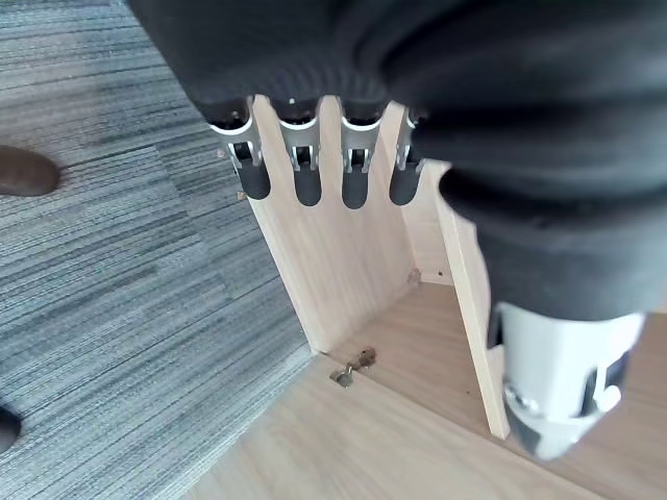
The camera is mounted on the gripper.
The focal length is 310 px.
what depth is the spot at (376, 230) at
30.1 inches
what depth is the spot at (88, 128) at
19.4 inches
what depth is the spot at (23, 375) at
18.2 inches
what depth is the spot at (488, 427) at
17.1 inches
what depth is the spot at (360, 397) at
22.5 inches
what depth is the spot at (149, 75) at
21.1 inches
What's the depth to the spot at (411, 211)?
30.4 inches
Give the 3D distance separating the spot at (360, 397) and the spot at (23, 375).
20.6 inches
